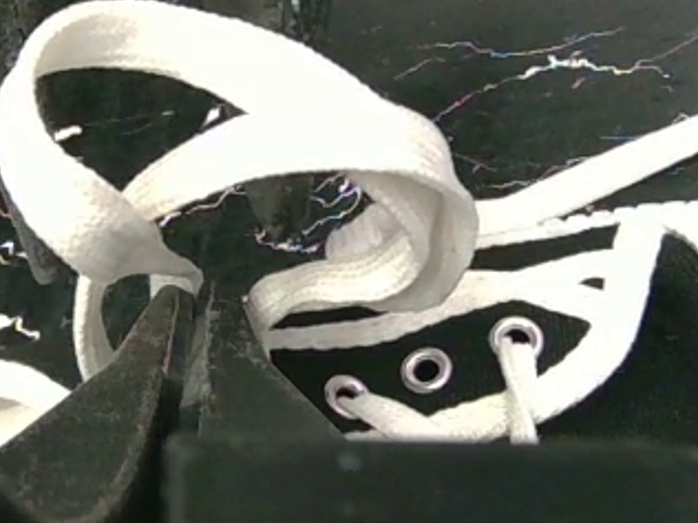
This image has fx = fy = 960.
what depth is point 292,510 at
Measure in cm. The depth is 3.3 centimeters.
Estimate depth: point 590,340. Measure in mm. It's 162 millimeters away.
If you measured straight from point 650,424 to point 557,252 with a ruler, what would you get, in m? About 0.034 meters apart.
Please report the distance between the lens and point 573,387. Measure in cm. Roughly 15.9 centimeters from the viewpoint.
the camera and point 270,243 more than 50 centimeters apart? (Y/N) N.
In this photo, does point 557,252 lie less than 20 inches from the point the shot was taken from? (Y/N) Y.
